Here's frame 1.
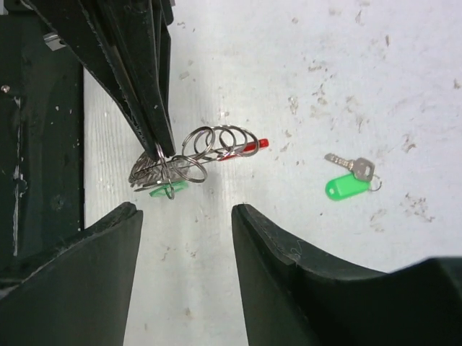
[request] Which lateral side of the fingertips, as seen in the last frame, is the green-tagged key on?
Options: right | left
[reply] right
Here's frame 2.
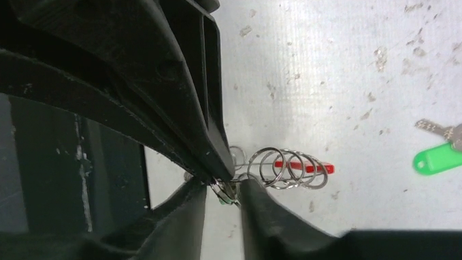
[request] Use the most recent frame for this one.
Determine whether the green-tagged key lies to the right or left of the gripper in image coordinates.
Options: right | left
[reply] right
